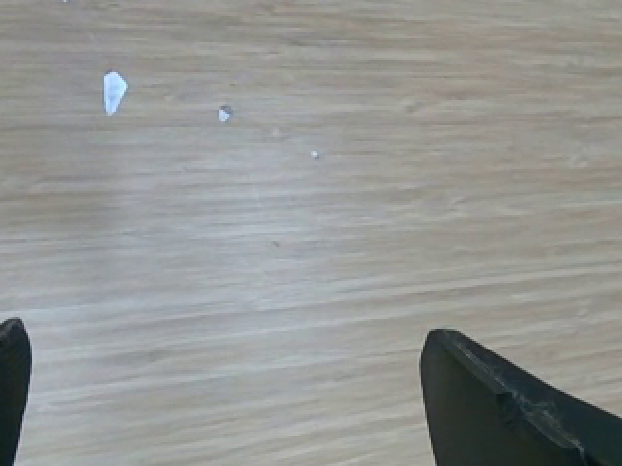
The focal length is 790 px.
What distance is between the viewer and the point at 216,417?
13.40 inches

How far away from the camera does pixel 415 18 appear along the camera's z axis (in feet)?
1.167

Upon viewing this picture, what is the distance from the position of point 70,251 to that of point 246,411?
0.107 metres

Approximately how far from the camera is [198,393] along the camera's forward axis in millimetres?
335

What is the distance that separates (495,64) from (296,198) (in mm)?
119

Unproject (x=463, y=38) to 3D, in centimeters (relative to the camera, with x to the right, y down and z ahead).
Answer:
(7.0, -9.0, 36.9)

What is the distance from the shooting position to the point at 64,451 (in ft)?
1.023

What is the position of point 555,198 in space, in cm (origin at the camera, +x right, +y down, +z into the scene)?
(12.3, -1.8, 40.8)

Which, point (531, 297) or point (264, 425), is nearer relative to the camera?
point (264, 425)

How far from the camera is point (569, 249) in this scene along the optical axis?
1.372 ft

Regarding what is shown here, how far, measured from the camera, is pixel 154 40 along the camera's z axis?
304mm

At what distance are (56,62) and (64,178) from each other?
44 mm

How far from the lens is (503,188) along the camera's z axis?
1.288 feet

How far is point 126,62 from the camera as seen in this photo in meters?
0.300

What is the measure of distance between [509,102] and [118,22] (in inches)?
7.55

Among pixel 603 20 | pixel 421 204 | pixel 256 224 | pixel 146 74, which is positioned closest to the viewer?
pixel 146 74

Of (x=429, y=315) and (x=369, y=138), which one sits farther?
(x=429, y=315)

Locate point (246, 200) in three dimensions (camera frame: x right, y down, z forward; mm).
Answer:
(-28, -14, 331)

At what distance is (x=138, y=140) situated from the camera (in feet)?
1.007

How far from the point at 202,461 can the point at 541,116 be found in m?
0.232

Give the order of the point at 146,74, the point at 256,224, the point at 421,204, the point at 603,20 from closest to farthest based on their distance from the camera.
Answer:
the point at 146,74 < the point at 256,224 < the point at 421,204 < the point at 603,20

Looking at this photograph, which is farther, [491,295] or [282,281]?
[491,295]

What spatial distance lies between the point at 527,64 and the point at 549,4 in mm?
31
